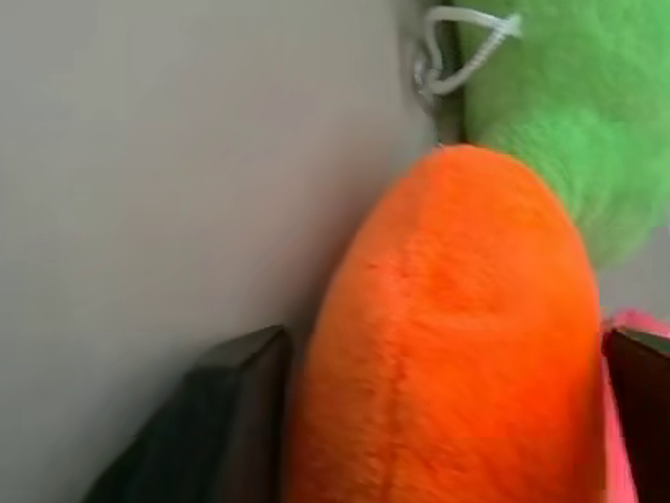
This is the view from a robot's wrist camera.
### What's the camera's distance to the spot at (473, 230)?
I'd estimate 9.2 cm.

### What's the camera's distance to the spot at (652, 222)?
I'd estimate 15.6 cm.

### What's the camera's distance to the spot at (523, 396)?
I'd estimate 8.3 cm.

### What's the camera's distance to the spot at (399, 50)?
I'd estimate 14.5 cm.

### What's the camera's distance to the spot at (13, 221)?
I'd estimate 7.7 cm.

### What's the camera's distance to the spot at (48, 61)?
I'd estimate 8.2 cm.

